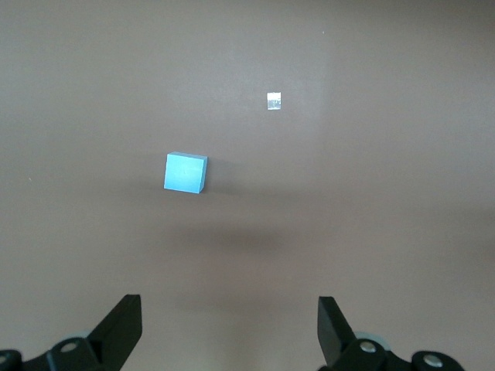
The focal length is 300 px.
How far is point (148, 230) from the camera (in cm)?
58.8
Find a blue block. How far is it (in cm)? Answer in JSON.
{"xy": [184, 168], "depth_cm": 51.0}
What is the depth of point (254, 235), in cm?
59.6
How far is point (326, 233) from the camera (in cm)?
59.9
